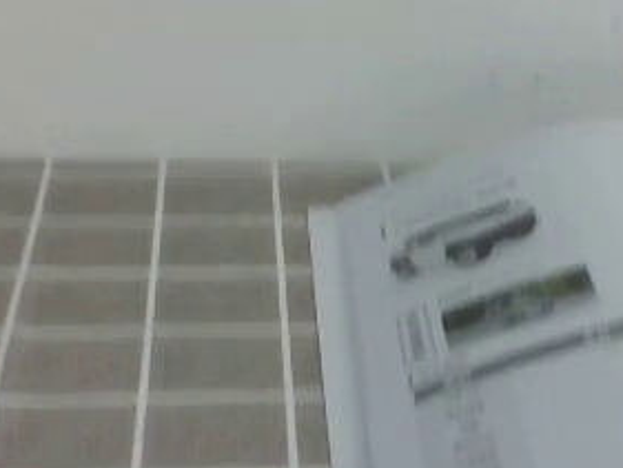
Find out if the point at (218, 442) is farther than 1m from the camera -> no
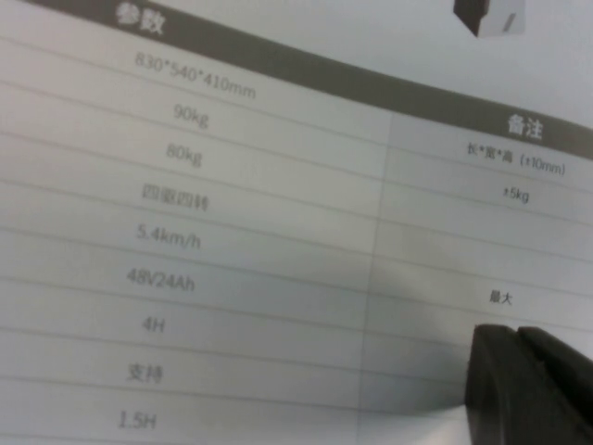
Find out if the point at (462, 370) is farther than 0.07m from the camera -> yes
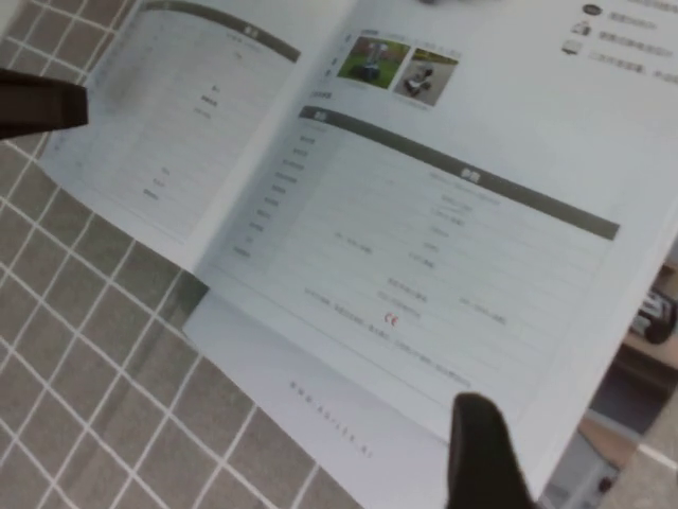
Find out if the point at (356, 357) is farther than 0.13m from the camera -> yes
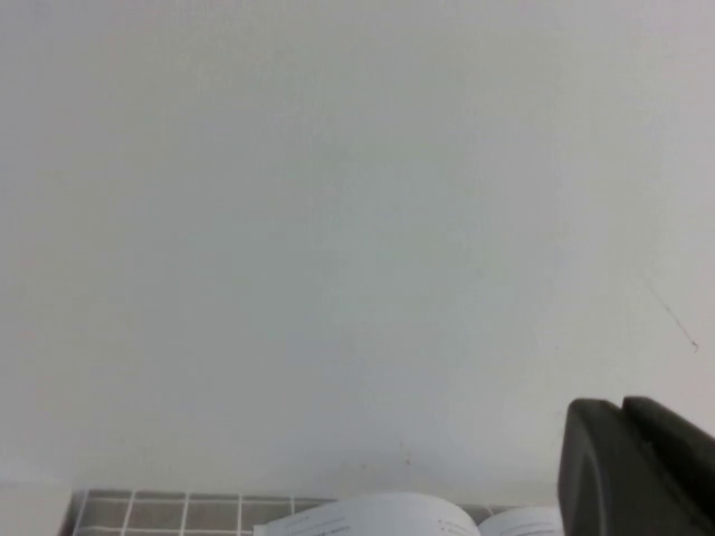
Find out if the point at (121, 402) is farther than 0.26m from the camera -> yes
